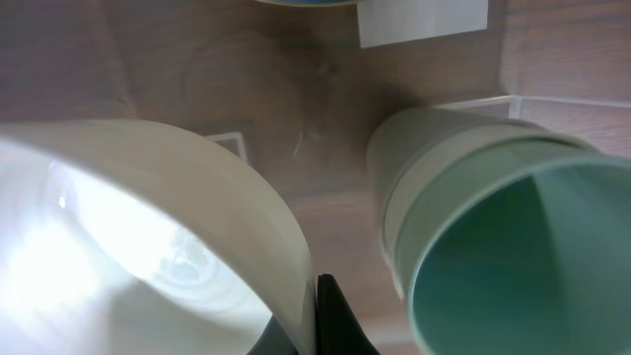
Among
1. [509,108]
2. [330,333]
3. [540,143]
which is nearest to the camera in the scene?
[330,333]

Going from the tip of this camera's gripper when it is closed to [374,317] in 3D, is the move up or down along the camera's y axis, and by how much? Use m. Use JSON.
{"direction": "down", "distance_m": 0.082}

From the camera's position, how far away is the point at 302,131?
20.3 centimetres

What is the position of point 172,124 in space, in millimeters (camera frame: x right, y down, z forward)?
(-89, -33, 197)

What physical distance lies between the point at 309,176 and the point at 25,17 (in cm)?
18.0

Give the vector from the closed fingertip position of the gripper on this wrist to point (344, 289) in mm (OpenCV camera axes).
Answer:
(24, 54, 158)

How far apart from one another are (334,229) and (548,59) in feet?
0.568

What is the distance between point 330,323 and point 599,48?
239mm

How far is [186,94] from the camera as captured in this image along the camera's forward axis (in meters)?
0.191

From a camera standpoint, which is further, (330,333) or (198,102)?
(198,102)

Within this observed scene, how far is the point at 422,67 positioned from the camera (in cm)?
19.1

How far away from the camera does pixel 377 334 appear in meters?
0.274

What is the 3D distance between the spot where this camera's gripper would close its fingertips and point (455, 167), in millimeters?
57

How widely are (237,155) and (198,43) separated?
6.8 cm

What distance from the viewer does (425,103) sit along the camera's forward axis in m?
0.199

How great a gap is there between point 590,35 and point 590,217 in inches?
5.73

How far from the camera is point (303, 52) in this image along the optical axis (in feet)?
0.607

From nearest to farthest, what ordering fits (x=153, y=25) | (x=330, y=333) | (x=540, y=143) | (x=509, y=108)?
(x=330, y=333)
(x=540, y=143)
(x=153, y=25)
(x=509, y=108)

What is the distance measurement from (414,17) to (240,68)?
10.3 centimetres

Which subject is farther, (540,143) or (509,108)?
(509,108)

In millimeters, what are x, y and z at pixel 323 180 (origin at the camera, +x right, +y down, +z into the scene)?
(5, 2, 216)

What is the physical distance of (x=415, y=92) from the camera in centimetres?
19.6

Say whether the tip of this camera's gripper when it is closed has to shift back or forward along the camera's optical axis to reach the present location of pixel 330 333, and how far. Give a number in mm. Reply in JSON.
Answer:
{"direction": "back", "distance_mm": 34}

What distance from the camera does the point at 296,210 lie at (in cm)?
22.4

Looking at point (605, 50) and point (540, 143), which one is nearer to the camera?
point (540, 143)

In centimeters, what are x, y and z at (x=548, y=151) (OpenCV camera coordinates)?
(6.3, -0.7, 8.6)

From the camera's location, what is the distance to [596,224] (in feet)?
0.351
